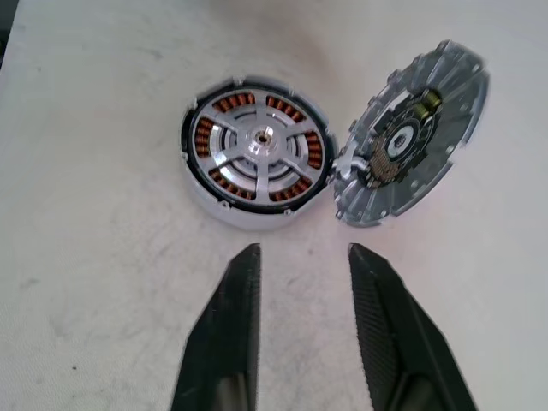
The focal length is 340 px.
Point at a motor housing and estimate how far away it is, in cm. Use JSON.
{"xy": [208, 198], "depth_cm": 17.6}
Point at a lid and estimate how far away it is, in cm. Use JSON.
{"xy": [413, 136], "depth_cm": 14.7}
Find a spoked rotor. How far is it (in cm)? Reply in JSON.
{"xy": [258, 151], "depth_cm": 18.6}
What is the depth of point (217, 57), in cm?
24.3
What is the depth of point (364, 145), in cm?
17.7
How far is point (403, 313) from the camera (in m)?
0.07
